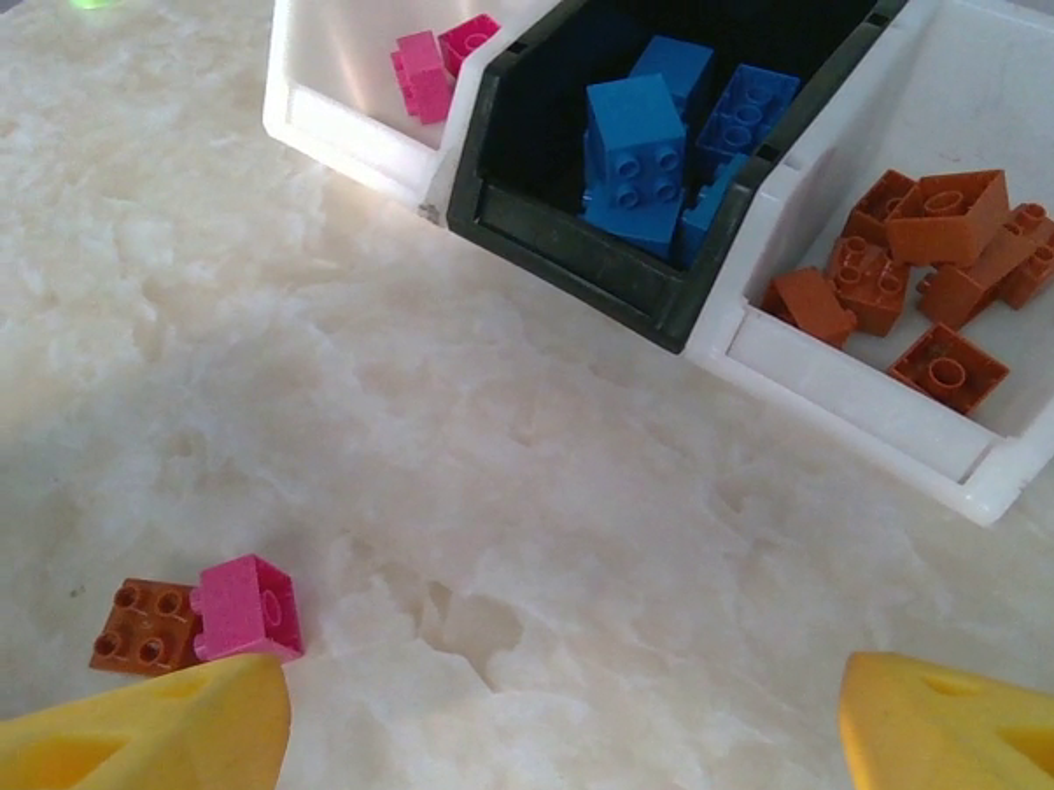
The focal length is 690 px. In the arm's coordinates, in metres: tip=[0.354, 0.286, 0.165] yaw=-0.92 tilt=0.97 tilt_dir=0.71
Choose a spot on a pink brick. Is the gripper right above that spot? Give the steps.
Pink brick: at (245, 608)
Spot straight below the gripper: (599, 765)
Gap right in the image ≈ -0.114 m
Gap up in the image ≈ 0.045 m
Image right, in the arm's axes = (cos(yaw), sin(yaw)) = (cos(-0.92), sin(-0.92)) = (0.606, -0.796)
Image up, in the arm's axes = (-sin(yaw), cos(yaw)) = (0.796, 0.606)
Move = gap right × image right + gap up × image up = -0.114 × (0.606, -0.796) + 0.045 × (0.796, 0.606) = (-0.033, 0.118) m
Target = tip + move = (0.354, 0.286) + (-0.033, 0.118) = (0.321, 0.404) m
Length of the move = √((-0.033)² + 0.118²) = 0.123 m
Lined up (within 0.02 m)? 0.123 ≥ 0.02, so no
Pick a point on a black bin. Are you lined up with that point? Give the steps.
Black bin: at (561, 235)
Spot straight below the gripper: (599, 765)
Gap right in the image ≈ -0.008 m
Gap up in the image ≈ 0.189 m
Image right, in the arm's axes = (cos(yaw), sin(yaw)) = (cos(-0.92), sin(-0.92)) = (0.606, -0.796)
Image up, in the arm's axes = (-sin(yaw), cos(yaw)) = (0.796, 0.606)
Move = gap right × image right + gap up × image up = -0.008 × (0.606, -0.796) + 0.189 × (0.796, 0.606) = (0.146, 0.121) m
Target = tip + move = (0.354, 0.286) + (0.146, 0.121) = (0.500, 0.407) m
Length of the move = √(0.146² + 0.121²) = 0.190 m
Lined up (within 0.02 m)? 0.190 ≥ 0.02, so no
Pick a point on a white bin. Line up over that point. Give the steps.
White bin: at (876, 412)
Spot straight below the gripper: (599, 765)
Gap right in the image ≈ 0.099 m
Gap up in the image ≈ 0.105 m
Image right, in the arm's axes = (cos(yaw), sin(yaw)) = (cos(-0.92), sin(-0.92)) = (0.606, -0.796)
Image up, in the arm's axes = (-sin(yaw), cos(yaw)) = (0.796, 0.606)
Move = gap right × image right + gap up × image up = 0.099 × (0.606, -0.796) + 0.105 × (0.796, 0.606) = (0.144, -0.015) m
Target = tip + move = (0.354, 0.286) + (0.144, -0.015) = (0.498, 0.271) m
Length of the move = √(0.144² + (-0.015)²) = 0.145 m
Lined up already (within 0.02 m)? 0.145 ≥ 0.02, so no
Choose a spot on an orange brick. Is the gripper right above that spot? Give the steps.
Orange brick: at (146, 626)
Spot straight below the gripper: (599, 765)
Gap right in the image ≈ -0.155 m
Gap up in the image ≈ 0.043 m
Image right, in the arm's axes = (cos(yaw), sin(yaw)) = (cos(-0.92), sin(-0.92)) = (0.606, -0.796)
Image up, in the arm's axes = (-sin(yaw), cos(yaw)) = (0.796, 0.606)
Move = gap right × image right + gap up × image up = -0.155 × (0.606, -0.796) + 0.043 × (0.796, 0.606) = (-0.060, 0.149) m
Target = tip + move = (0.354, 0.286) + (-0.060, 0.149) = (0.294, 0.435) m
Length of the move = √((-0.060)² + 0.149²) = 0.161 m
Lined up (within 0.02 m)? 0.161 ≥ 0.02, so no
